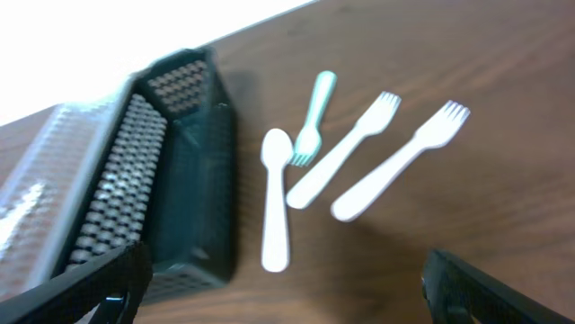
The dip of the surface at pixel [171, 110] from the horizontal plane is 84°.
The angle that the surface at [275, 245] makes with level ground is 1°.
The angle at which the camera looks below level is 47°.
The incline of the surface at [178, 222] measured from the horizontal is 1°.
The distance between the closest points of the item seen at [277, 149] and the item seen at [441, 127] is 4.2 centimetres.
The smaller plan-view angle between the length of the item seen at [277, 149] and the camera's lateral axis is 87°.
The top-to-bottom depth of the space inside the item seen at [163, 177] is 8.2 centimetres.
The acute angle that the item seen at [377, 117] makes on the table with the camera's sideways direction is 44°.
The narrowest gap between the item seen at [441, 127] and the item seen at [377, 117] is 2.3 centimetres.
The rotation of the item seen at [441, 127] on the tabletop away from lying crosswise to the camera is 36°.
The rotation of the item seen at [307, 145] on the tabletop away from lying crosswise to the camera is 73°.
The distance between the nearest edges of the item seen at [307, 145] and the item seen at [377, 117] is 1.3 centimetres.
